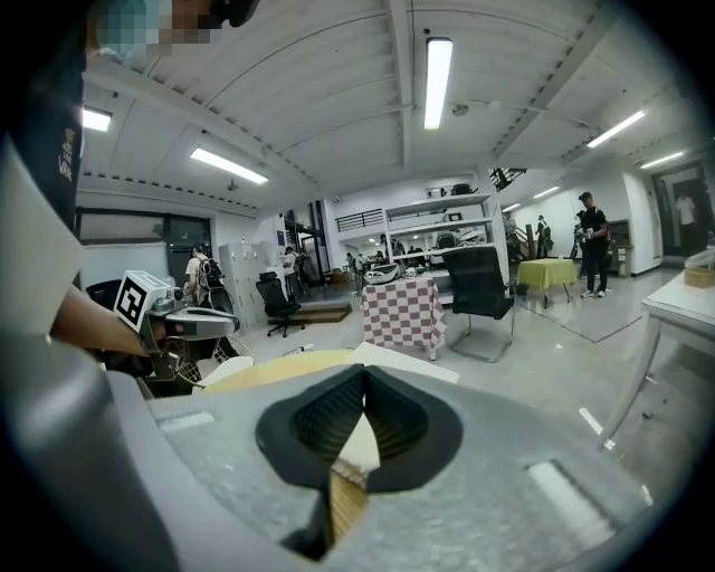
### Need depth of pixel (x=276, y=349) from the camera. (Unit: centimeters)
About 224.3 centimeters.

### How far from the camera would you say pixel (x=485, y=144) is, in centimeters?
About 225.9 centimeters.

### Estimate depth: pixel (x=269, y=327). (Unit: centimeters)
About 323.6 centimeters.

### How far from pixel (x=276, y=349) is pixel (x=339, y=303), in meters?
About 1.748 meters.

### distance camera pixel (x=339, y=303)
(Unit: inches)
About 147.1 inches.

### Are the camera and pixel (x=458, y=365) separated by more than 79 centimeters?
Yes.

